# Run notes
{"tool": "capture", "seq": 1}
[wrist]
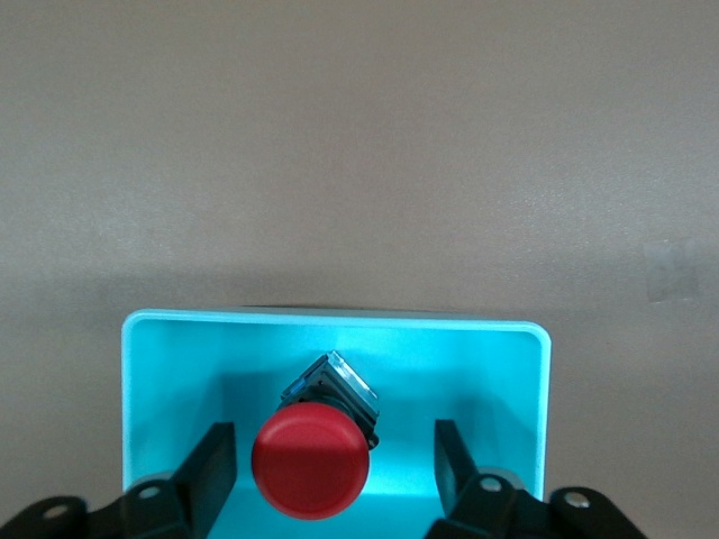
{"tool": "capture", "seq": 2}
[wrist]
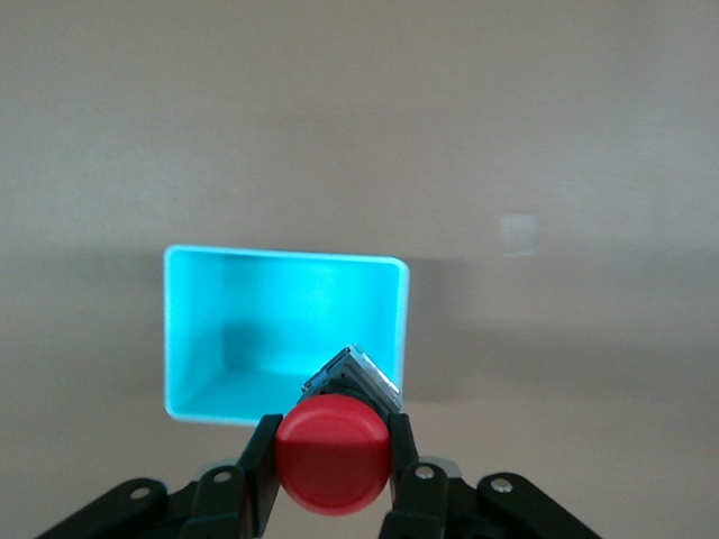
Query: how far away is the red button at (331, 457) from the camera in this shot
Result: about 13.6 centimetres
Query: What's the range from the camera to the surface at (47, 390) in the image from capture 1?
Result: about 22.2 centimetres
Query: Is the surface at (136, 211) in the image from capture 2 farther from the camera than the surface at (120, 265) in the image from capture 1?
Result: yes
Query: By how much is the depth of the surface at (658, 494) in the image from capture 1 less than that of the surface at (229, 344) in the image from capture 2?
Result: 11.8 centimetres
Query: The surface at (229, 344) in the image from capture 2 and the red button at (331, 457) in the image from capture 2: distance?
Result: about 21.7 centimetres
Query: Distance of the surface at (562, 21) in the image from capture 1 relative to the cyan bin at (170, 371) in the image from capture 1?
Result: about 23.5 centimetres
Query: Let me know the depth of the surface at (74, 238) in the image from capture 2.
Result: about 33.1 centimetres
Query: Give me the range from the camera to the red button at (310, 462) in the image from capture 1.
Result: about 13.7 centimetres
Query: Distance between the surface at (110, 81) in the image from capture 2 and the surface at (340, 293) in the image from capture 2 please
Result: about 22.9 centimetres
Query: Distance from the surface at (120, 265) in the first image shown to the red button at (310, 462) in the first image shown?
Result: about 14.7 centimetres
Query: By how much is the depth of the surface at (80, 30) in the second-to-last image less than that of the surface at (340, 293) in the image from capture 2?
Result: 11.2 centimetres
